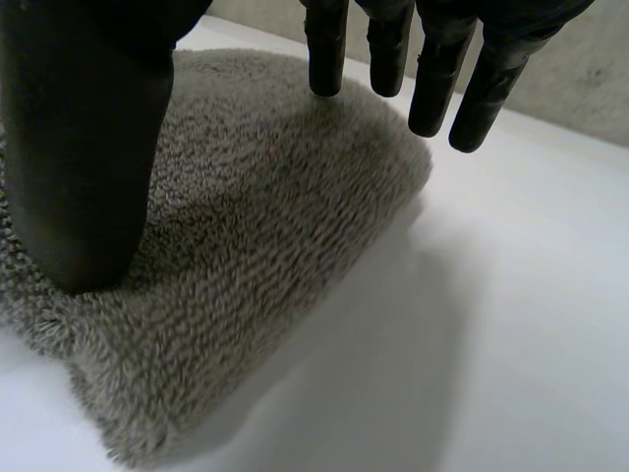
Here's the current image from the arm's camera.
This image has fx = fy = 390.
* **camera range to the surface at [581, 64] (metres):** 0.520
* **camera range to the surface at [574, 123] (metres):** 0.547
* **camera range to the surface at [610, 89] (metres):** 0.512
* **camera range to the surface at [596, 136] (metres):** 0.537
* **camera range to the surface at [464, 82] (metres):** 0.614
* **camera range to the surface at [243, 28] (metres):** 0.799
